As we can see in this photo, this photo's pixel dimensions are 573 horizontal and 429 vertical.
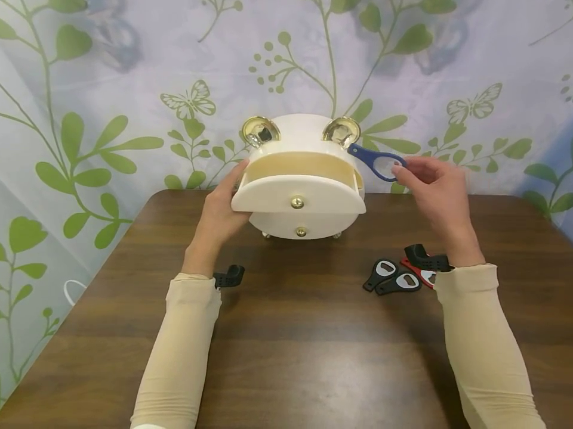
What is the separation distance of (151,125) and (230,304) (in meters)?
0.488

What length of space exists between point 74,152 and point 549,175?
106.5cm

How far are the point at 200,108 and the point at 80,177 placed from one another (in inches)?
11.34

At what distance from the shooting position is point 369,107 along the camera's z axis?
22.73 inches

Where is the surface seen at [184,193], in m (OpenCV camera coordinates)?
(-0.280, -0.063, 0.805)

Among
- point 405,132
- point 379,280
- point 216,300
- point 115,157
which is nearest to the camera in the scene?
point 216,300

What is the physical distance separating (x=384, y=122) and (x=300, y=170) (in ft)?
0.878

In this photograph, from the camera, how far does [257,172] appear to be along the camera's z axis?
477 millimetres

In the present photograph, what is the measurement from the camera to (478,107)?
57.7 cm

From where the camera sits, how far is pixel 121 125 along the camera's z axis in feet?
2.095

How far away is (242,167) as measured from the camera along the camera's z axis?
0.462 metres

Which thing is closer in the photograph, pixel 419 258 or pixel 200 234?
pixel 419 258

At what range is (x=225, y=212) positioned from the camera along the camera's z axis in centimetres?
44.8

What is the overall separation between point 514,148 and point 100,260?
96.4 centimetres

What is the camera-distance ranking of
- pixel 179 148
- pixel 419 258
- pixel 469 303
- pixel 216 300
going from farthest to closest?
1. pixel 179 148
2. pixel 216 300
3. pixel 419 258
4. pixel 469 303

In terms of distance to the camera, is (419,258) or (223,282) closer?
(419,258)

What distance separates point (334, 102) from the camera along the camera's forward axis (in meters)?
0.579

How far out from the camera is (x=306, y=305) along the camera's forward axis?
499 mm

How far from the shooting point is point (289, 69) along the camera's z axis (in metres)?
0.559

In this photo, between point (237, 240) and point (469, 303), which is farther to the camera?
point (237, 240)

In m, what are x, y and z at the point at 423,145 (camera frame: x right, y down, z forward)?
(0.313, -0.176, 0.615)

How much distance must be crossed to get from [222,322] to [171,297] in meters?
0.122

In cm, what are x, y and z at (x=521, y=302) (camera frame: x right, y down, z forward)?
(44.2, 18.5, 49.1)
